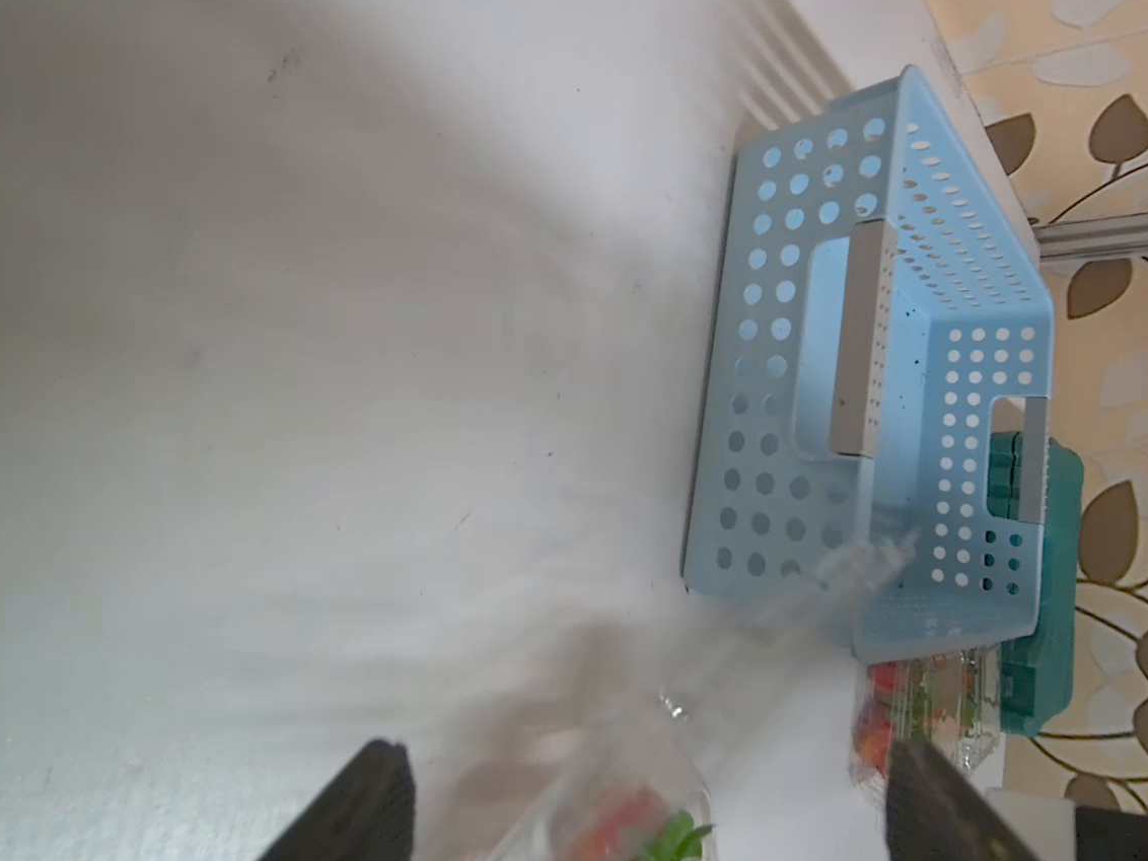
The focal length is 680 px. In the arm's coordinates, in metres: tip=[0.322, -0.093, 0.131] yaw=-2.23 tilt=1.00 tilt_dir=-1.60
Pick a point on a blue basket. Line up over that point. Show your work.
Blue basket: at (873, 161)
Where the gripper would land: (284, 624)
Gap right in the picture ≈ 0.173 m
Gap up in the picture ≈ 0.137 m
Picture right, in the arm's axes = (cos(yaw), sin(yaw)) = (cos(-2.23), sin(-2.23)) = (-0.612, -0.790)
Picture up, in the arm's axes = (-sin(yaw), cos(yaw)) = (0.790, -0.612)
Move = gap right × picture right + gap up × picture up = 0.173 × (-0.612, -0.790) + 0.137 × (0.790, -0.612) = (0.002, -0.221) m
Goal = tip + move = (0.322, -0.093) + (0.002, -0.221) = (0.324, -0.314) m
Distance to move = √(0.002² + (-0.221)²) = 0.221 m
Lined up already (within 0.02 m)? 0.221 ≥ 0.02, so no
